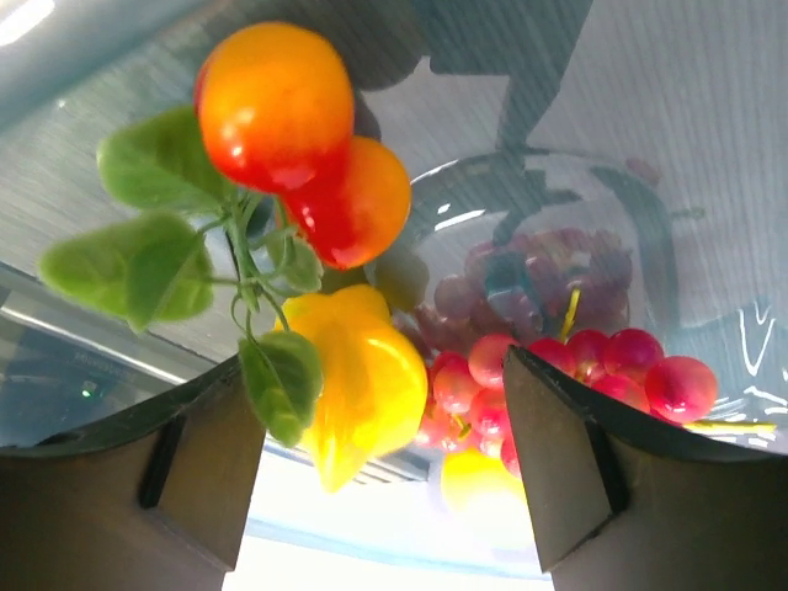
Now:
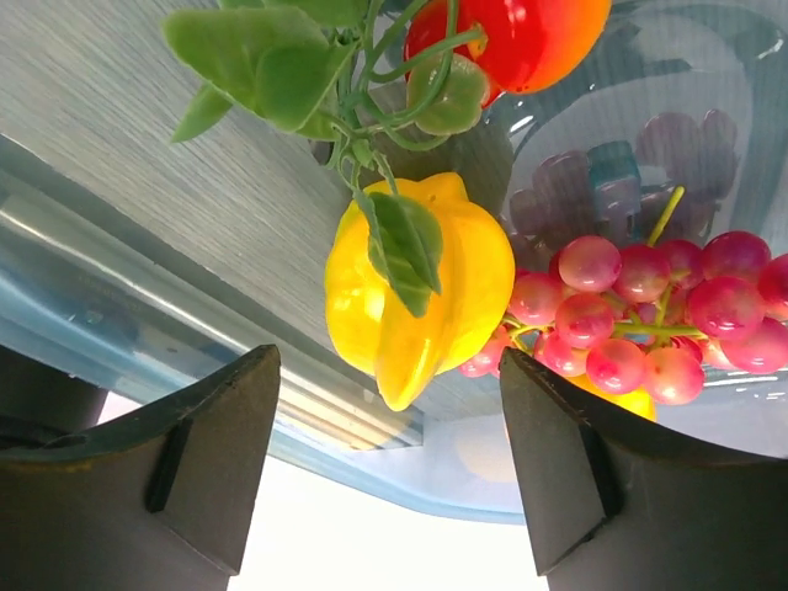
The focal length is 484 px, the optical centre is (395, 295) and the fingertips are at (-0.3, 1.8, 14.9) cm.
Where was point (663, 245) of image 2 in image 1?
[573, 336]
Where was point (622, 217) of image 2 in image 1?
[525, 317]
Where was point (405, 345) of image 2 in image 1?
[318, 445]
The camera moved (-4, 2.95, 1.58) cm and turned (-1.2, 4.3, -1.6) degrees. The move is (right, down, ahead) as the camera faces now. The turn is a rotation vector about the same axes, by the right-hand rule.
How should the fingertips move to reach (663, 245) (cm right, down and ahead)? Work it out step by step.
Match in image 1: (573, 336)
Lens distortion: small
Corrected for the turn = (573, 336) rotated by (1.2, -4.3, 1.6) degrees = (532, 329)
Shift in x = 532 − 663 = -131 px
Pixels from centre = 532 − 395 = 137 px
Depth = (focal length × move right − pixels from centre × move ahead) ÷ shift = (484 × (-4) − 137 × 1.58) ÷ (-131) = (-1936 − 216.46) ÷ (-131) = -2152.46 ÷ (-131) = 16.4 cm
Right of the camera = (x − centre x) × depth ÷ focal length = (663 − 395) × 16.4 ÷ 484 = 9.1 cm
Down from the camera = (y − centre y) × depth ÷ focal length = (245 − 295) × 16.4 ÷ 484 = -1.7 cm
From the fingertips = (right, down, depth) − fingertips = (9.1, -1.7, 16.4) − (-0.3, 1.8, 14.9) = (9.4, -3.5, 1.5) cm
Between the fingers? no
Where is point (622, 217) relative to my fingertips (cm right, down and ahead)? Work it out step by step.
Match in image 1: (525, 317)
Lens distortion: small
Corrected for the turn = (525, 317) rotated by (1.2, -4.3, 1.6) degrees = (486, 310)
Shift in x = 486 − 622 = -136 px
Pixels from centre = 486 − 395 = 91 px
Depth = (focal length × move right − pixels from centre × move ahead) ÷ shift = (484 × (-4) − 91 × 1.58) ÷ (-136) = (-1936 − 143.78) ÷ (-136) = -2079.78 ÷ (-136) = 15.3 cm
Right of the camera = (x − centre x) × depth ÷ focal length = (622 − 395) × 15.3 ÷ 484 = 7.2 cm
Down from the camera = (y − centre y) × depth ÷ focal length = (217 − 295) × 15.3 ÷ 484 = -2.5 cm
From the fingertips = (right, down, depth) − fingertips = (7.2, -2.5, 15.3) − (-0.3, 1.8, 14.9) = (7.5, -4.3, 0.4) cm
Between the fingers? no
